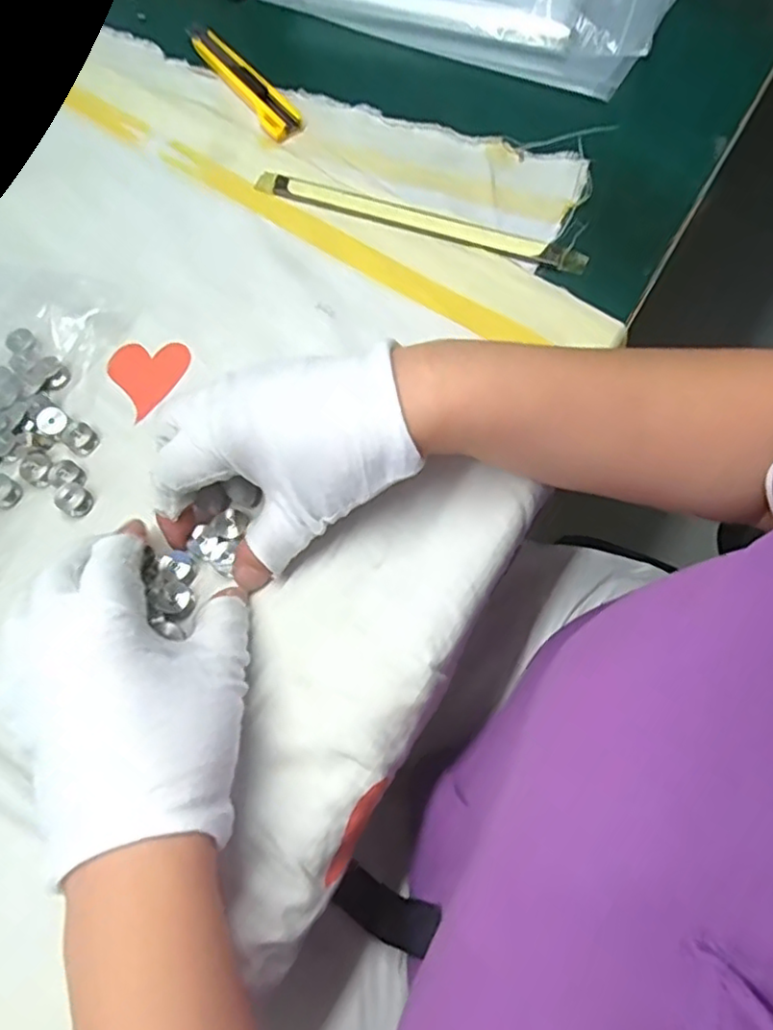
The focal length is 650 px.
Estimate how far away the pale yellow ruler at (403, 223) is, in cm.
37.9
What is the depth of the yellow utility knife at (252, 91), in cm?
42.7
